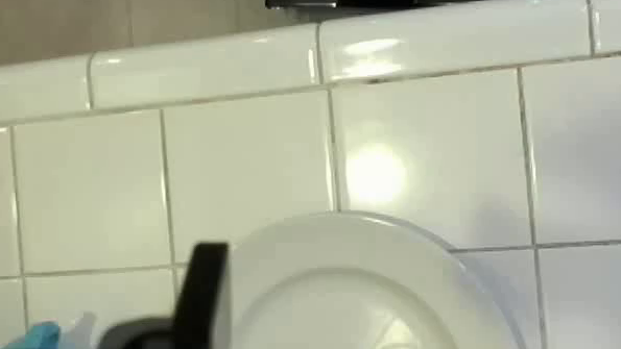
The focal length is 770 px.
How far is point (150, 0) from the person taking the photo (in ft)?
4.692

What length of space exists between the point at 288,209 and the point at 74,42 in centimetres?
112.3

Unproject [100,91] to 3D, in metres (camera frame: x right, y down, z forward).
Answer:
(-0.138, -0.055, 0.502)

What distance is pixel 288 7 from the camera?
128.6 cm

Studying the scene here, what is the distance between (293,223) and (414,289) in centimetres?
8.1

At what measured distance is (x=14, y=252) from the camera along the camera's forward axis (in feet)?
1.696

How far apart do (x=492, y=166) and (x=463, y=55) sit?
0.066 m

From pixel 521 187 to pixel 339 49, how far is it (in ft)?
0.441

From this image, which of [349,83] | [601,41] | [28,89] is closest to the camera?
[601,41]

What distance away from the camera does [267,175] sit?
476mm

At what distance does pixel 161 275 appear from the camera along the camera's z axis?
1.614 feet

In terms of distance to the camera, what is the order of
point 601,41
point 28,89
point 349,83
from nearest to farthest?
point 601,41
point 349,83
point 28,89

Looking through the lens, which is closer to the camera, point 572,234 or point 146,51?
point 572,234

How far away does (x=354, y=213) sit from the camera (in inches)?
18.05

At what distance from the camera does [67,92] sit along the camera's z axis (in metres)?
0.507

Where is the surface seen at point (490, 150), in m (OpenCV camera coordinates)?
(0.104, -0.014, 0.446)

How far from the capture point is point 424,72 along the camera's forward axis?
0.454 m

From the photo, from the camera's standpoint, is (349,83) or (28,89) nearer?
(349,83)

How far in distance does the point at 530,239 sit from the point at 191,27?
107.4 cm

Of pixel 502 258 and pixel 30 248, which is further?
pixel 30 248

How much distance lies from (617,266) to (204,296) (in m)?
0.355

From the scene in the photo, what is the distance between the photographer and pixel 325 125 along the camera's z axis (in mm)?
467

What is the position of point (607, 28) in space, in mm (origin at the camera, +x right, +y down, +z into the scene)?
(165, -81, 432)
